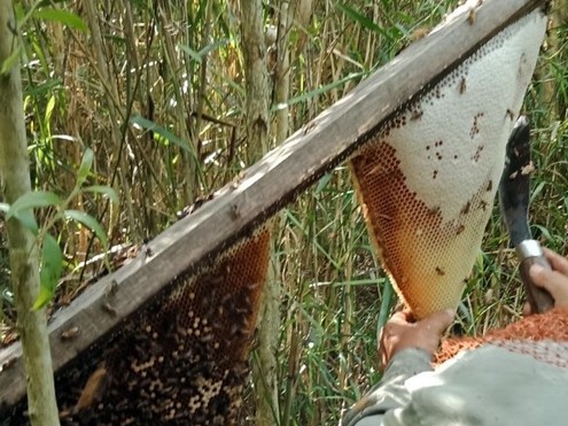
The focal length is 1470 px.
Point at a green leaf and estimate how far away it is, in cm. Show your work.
Pixel: (48, 271)
Edges: (41, 308), (54, 238)
Apparent size = √((54 − 41)² + (308 − 238)²) = 71 px
Real size ≈ 7.6 cm
Depth = focal length × real size / apparent size = 1470 × 7.6 / 71 = 157.4 cm
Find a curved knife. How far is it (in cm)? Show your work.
Pixel: (520, 213)
Edges: (518, 118), (534, 311)
Apparent size = √((534 − 518)² + (311 − 118)²) = 194 px
Real size ≈ 28.6 cm
Depth = focal length × real size / apparent size = 1470 × 28.6 / 194 = 216.7 cm
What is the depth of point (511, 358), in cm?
165.9
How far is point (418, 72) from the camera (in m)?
1.998
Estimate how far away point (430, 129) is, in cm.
202.9
